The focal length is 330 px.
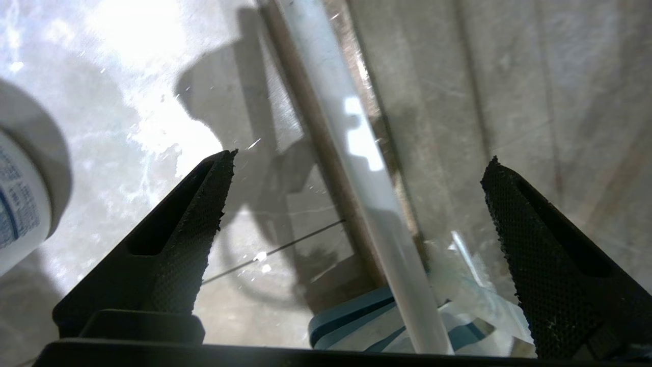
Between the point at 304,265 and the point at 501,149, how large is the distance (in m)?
0.198

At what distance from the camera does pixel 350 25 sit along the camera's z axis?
0.228 metres

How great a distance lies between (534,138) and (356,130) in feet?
0.761

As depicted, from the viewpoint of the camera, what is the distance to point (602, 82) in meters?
0.283

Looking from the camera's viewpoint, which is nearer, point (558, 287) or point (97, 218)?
point (558, 287)

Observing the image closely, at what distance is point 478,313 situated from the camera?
193 millimetres

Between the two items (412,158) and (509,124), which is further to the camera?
(509,124)

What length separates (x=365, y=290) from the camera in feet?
0.983

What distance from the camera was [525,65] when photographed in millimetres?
265

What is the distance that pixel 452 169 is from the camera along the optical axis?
28.6cm

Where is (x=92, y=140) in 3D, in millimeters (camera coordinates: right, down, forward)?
(-161, -30, 227)

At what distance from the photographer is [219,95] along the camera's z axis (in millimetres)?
238

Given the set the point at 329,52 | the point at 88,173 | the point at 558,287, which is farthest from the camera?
the point at 88,173

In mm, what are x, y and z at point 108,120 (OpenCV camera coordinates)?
(-149, -44, 226)

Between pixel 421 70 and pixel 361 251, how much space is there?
0.157 metres

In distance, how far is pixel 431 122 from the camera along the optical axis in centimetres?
27.2

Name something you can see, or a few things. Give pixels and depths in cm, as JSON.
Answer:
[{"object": "white bottle", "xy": [23, 188], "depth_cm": 20.0}]

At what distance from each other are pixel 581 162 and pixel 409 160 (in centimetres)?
19.1
